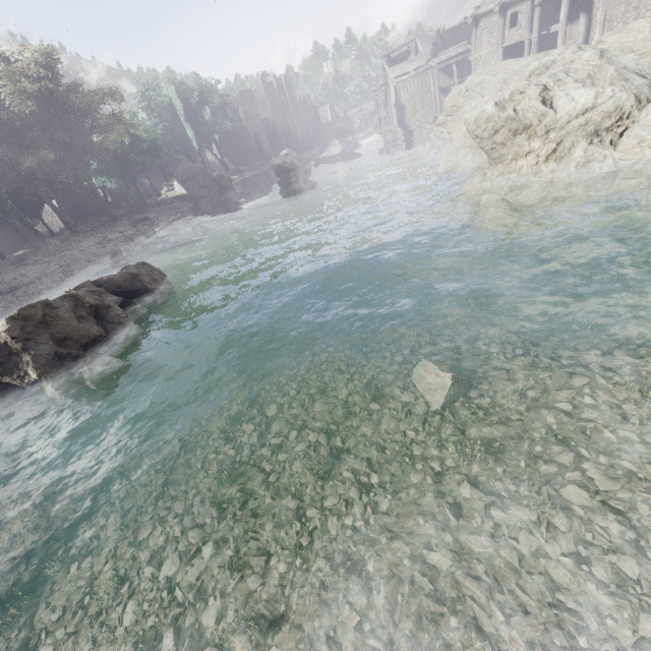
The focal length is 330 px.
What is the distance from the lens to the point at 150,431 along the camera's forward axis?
20.1 feet

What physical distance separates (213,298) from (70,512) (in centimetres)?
667

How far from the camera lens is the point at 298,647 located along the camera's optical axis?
2.79 m

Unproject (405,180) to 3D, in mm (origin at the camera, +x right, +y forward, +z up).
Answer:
(4994, 20359, 9066)

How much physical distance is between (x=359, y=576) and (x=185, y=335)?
795cm

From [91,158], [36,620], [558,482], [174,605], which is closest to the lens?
[558,482]

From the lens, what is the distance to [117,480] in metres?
5.32

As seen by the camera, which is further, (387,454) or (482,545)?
(387,454)

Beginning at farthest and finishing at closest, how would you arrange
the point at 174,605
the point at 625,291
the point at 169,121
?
the point at 169,121, the point at 625,291, the point at 174,605

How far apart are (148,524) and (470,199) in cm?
1070

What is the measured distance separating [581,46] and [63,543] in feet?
59.1

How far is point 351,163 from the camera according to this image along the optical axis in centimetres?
3616

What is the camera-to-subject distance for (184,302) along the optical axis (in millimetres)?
10508

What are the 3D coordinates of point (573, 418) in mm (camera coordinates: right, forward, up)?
(2801, 3682, -1053)

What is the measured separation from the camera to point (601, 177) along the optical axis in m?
7.93

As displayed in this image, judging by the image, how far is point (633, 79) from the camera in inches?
320

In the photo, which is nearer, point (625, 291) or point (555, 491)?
point (555, 491)

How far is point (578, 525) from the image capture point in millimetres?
2857

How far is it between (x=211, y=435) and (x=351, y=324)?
3437 mm

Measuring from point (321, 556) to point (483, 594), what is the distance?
149cm

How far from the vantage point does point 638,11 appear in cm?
1688

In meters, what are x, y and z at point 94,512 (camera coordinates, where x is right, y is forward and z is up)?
(-3.50, 4.93, -2.82)

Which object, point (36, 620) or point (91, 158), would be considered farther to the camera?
point (91, 158)
